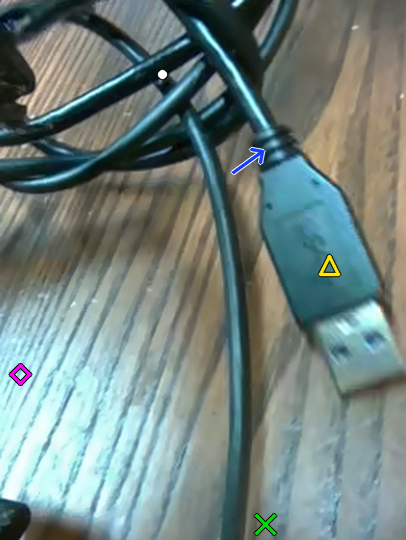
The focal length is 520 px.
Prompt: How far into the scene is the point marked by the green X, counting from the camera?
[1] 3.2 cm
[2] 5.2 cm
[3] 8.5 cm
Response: 3

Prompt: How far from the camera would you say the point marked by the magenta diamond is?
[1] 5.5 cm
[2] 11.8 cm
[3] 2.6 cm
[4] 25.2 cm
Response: 2

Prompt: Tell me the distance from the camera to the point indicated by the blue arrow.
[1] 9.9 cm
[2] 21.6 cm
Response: 1

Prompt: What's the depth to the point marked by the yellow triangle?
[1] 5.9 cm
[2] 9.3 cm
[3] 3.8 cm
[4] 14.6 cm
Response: 2

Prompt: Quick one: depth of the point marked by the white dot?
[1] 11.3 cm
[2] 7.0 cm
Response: 1

